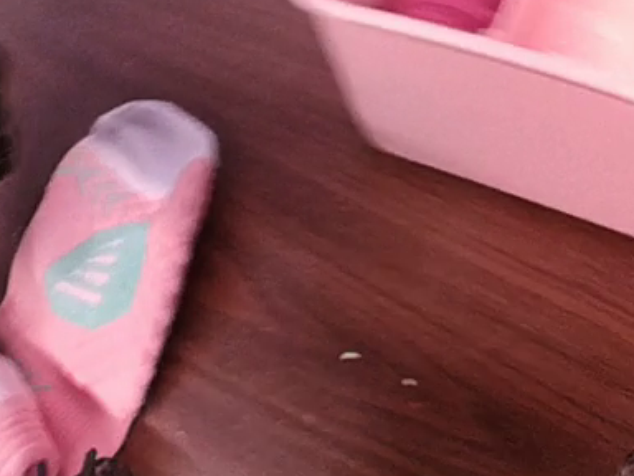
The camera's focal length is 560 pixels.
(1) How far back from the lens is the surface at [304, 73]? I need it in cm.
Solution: 23.8 centimetres.
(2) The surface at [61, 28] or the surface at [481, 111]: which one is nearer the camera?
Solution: The surface at [481, 111].
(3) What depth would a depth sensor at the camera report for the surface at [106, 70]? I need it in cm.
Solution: 26.6 centimetres.
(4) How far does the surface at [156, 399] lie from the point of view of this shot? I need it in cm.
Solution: 19.1 centimetres.
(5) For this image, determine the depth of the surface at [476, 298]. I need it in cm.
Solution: 18.3 centimetres.
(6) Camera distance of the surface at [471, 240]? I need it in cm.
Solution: 19.2 centimetres.
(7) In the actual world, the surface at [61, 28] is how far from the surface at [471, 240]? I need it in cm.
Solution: 26.0 centimetres.
